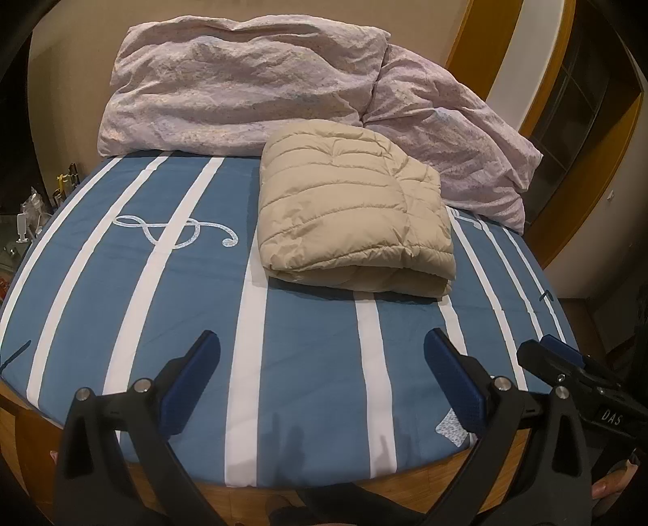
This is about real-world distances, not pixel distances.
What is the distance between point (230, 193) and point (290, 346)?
0.883 ft

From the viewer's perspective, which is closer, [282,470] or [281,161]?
[282,470]

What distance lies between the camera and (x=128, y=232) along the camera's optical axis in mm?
273

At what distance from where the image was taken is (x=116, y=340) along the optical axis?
0.601 ft

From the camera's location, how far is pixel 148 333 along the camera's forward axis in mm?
203

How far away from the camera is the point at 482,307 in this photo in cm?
35.2

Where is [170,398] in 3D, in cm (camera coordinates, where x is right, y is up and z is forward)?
(-5.0, -4.4, 6.2)

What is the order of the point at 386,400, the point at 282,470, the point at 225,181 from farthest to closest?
the point at 225,181, the point at 386,400, the point at 282,470

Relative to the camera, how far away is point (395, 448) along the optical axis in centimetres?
18.9

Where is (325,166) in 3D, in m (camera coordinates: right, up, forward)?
(0.003, 0.136, 0.327)

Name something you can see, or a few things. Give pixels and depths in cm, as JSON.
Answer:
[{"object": "bed", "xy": [308, 363], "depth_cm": 23.4}]

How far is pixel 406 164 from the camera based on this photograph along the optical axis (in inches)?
15.78

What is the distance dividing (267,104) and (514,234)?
2.540 ft

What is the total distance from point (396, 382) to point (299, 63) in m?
0.549

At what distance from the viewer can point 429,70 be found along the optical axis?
389 mm

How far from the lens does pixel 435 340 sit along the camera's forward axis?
10.0 centimetres

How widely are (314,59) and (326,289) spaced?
1.453ft

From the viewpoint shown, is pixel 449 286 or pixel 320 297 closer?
pixel 320 297
